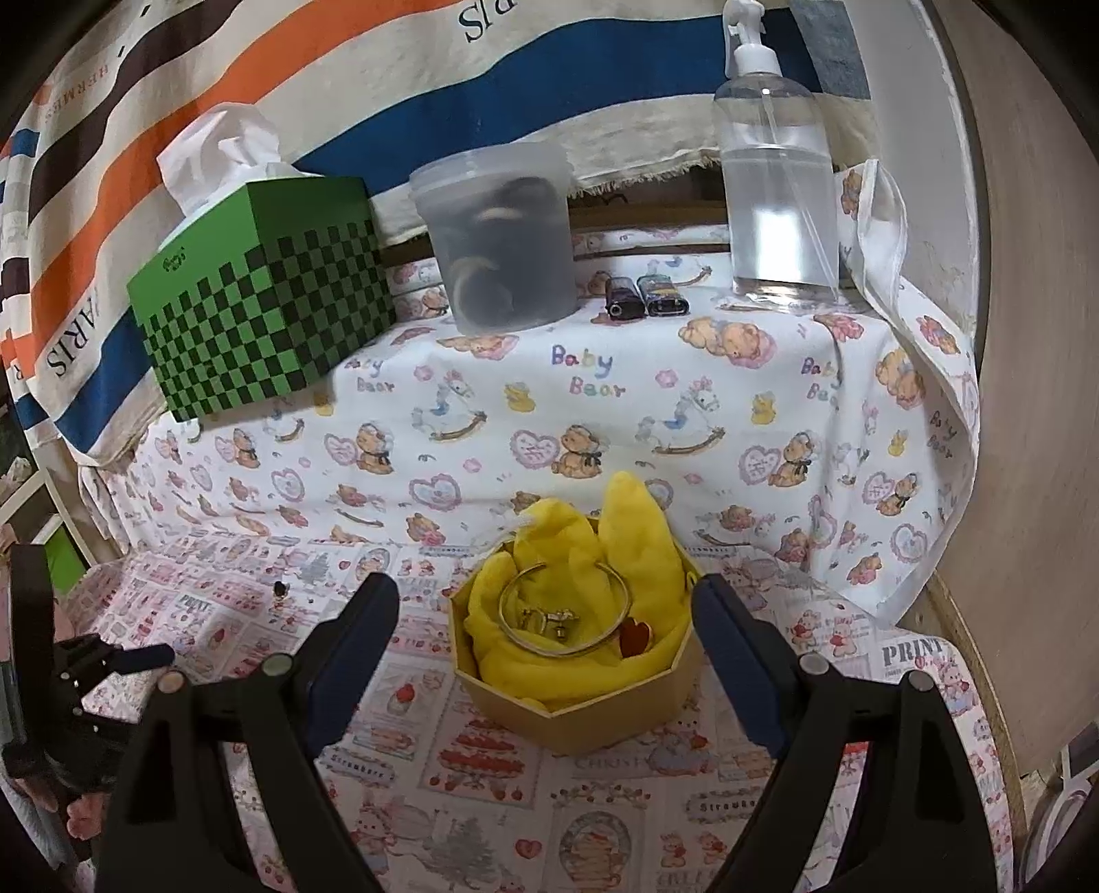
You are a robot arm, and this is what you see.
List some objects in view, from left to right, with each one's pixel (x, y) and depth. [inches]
- green checkered tissue box: [276, 285], 7.3 in
- translucent plastic container: [496, 218], 7.5 in
- yellow octagonal box: [606, 720], 5.6 in
- yellow cloth: [634, 537], 8.2 in
- red heart pendant: [635, 637], 7.0 in
- black toy car: [660, 295], 8.3 in
- clear pump bottle: [779, 185], 6.9 in

